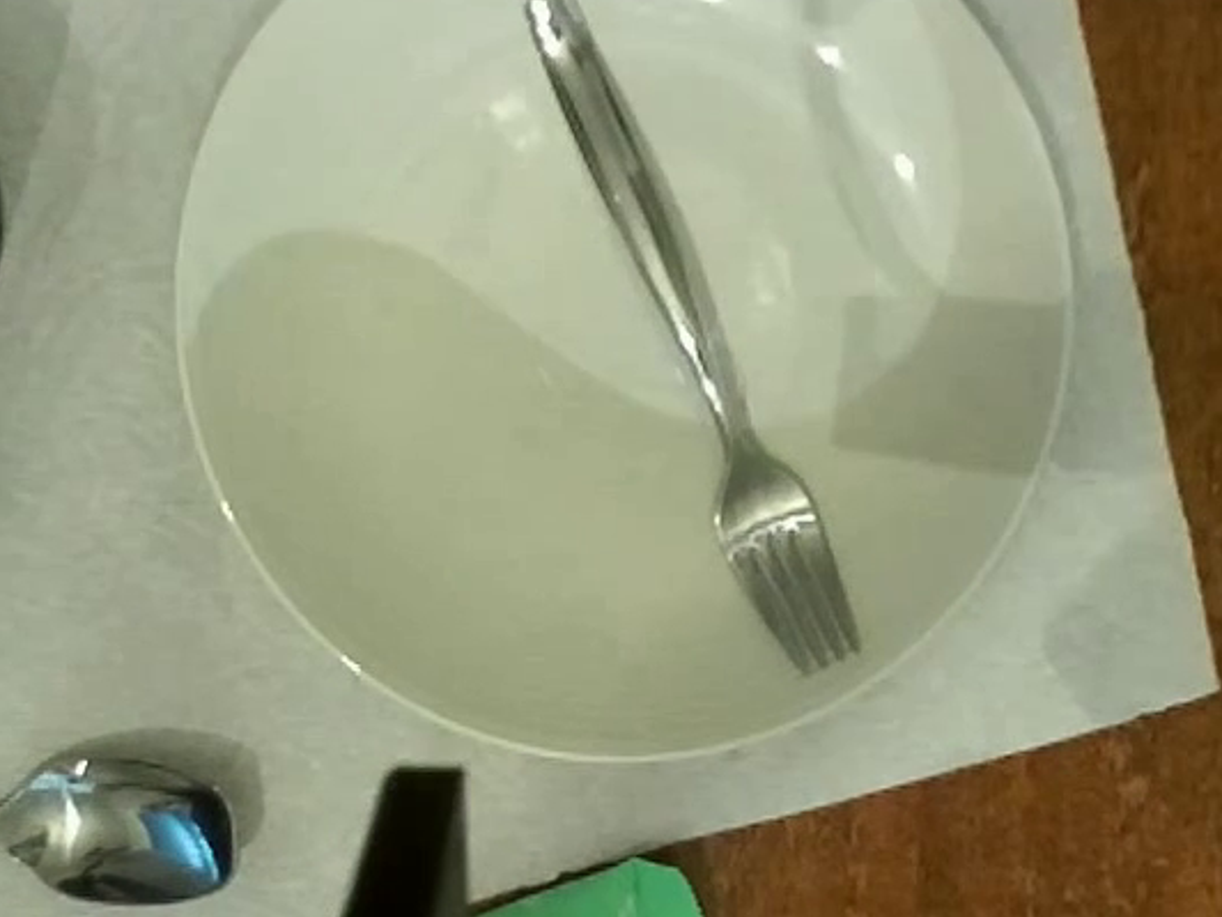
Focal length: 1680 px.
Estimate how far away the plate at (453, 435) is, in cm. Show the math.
True span ≈ 22.1 cm
Edge pixels: (178, 301), (1069, 301)
Apparent span = 1069 - 178 = 891 px
Depth = focal length * true span / apparent span = 1680 * 22.1 / 891 = 41.7 cm
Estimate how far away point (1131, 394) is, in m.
0.450
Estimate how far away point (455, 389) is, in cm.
43.1
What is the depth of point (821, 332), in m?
0.436
